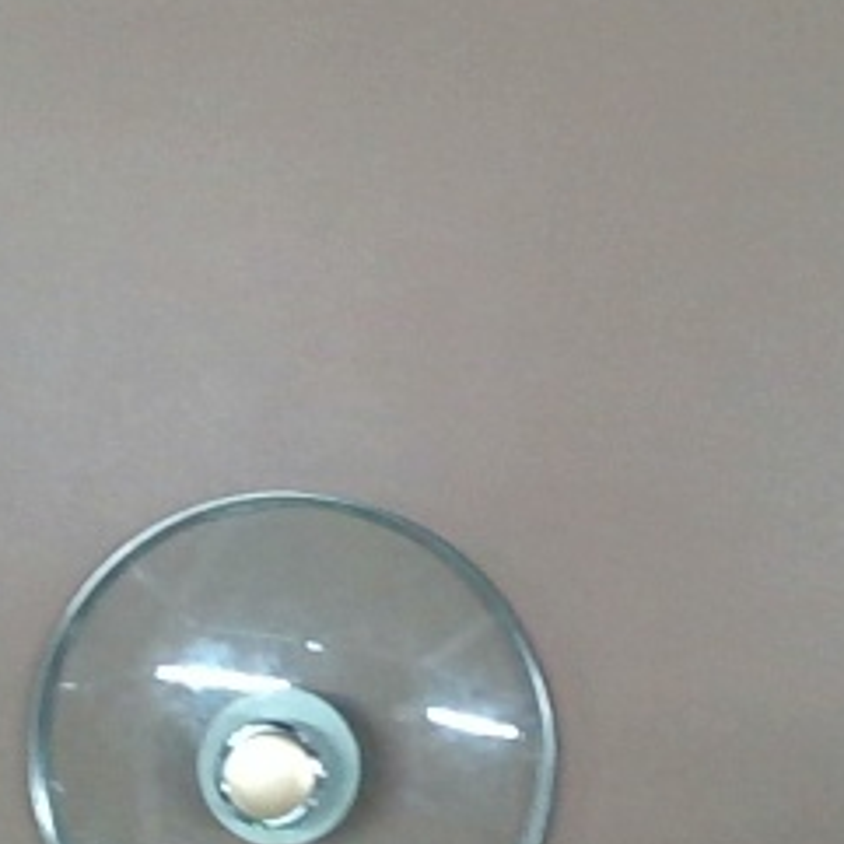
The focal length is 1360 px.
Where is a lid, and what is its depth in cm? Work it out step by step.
Position in the image: (292, 719)
Edge pixels: (40, 692), (547, 819)
Span in pixels = √((547 - 40)² + (819 - 692)²) = 523 px
Physical span ≈ 24.1 cm
Distance = focal length × physical span / span in pixels = 1360 × 24.1 / 523 = 62.7 cm
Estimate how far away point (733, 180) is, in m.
0.606
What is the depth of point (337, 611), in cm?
62.4
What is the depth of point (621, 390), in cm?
61.1
